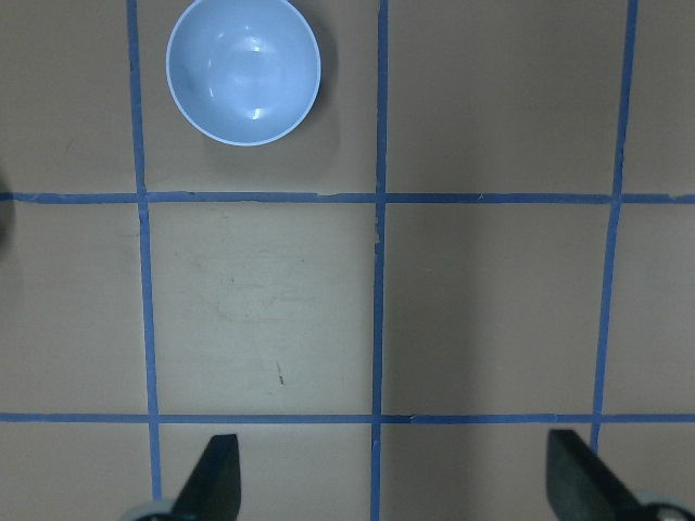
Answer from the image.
quick check: the blue bowl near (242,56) left or right of the tool tip
Answer: Left.
would 6 inches of forward travel leave the gripper short of the blue bowl
True or false?
Answer: True.
